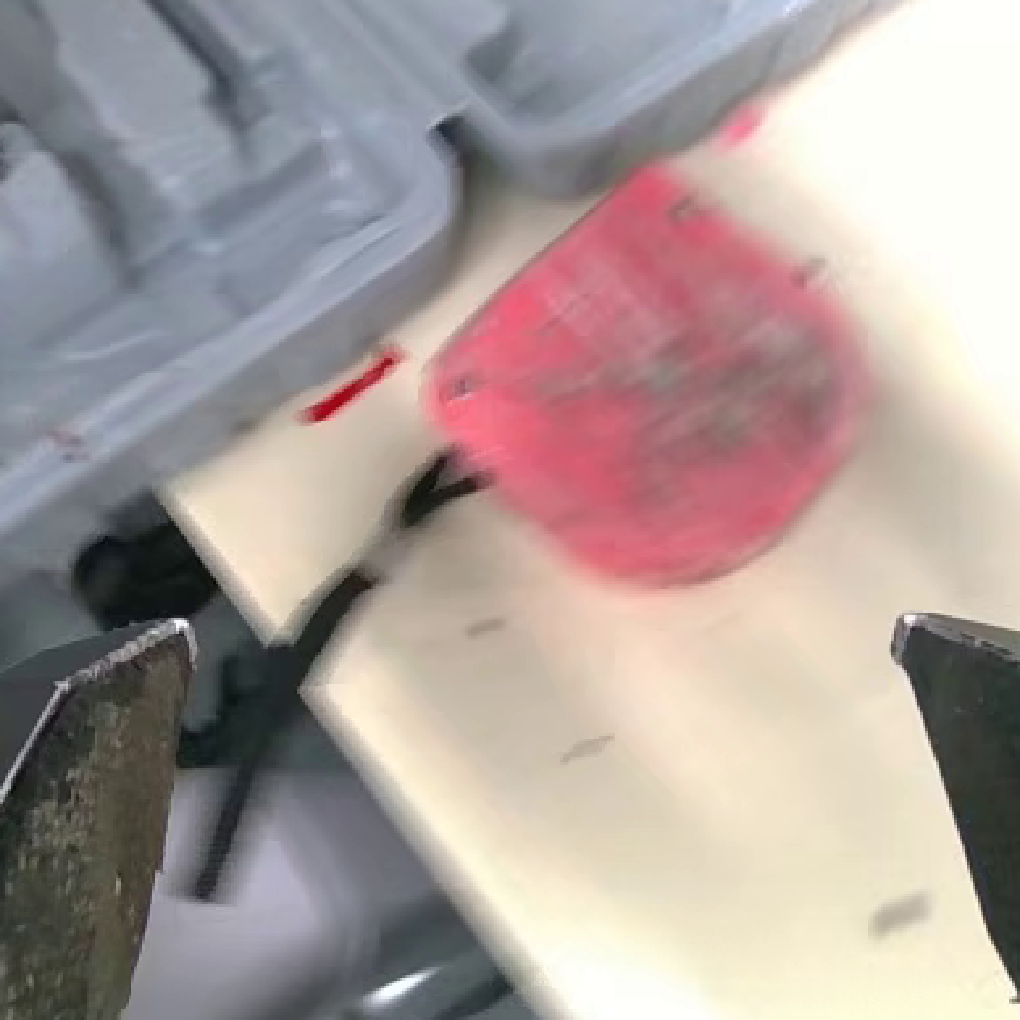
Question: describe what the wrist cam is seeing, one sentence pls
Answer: A blurry close-up between two dark gripper fingers, showing a scuffed red rounded object on a cream surface, next to a grey moulded plastic-looking part, with a black strip or cable running off the cream edge.

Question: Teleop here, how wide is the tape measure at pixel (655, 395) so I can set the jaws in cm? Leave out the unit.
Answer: 5.8

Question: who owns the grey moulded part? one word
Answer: Unknown

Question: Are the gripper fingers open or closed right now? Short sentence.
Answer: The gripper fingers are open, with a wide gap between them.

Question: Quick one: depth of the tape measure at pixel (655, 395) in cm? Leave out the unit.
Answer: 15.5

